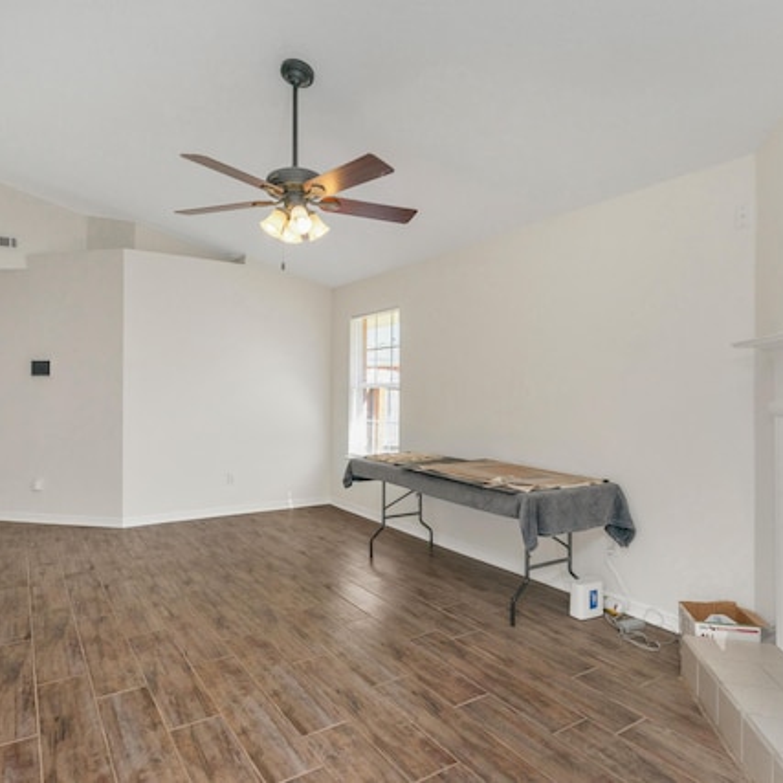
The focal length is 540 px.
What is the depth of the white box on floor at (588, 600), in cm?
317.4
